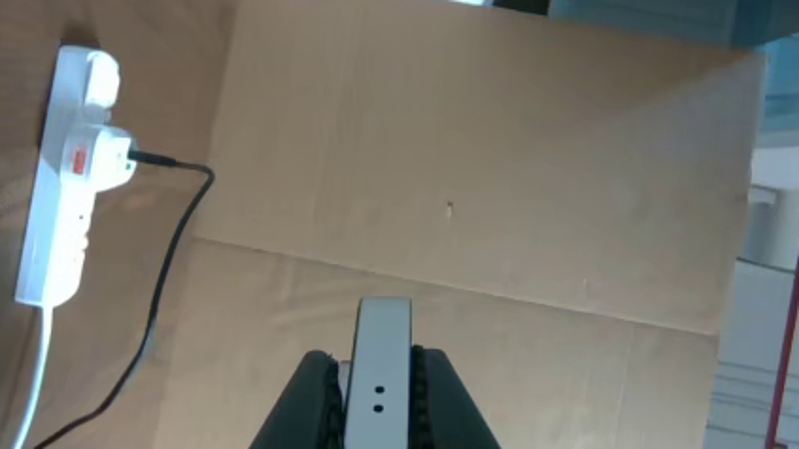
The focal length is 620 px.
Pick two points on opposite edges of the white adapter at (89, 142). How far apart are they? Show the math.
True size ≈ 20.6 cm
Opposite edges: (62, 303), (105, 54)
Apparent size = √((105 − 62)² + (303 − 54)²) = 253 px
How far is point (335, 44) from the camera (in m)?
0.902
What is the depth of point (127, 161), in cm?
49.2
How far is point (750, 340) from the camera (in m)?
2.715
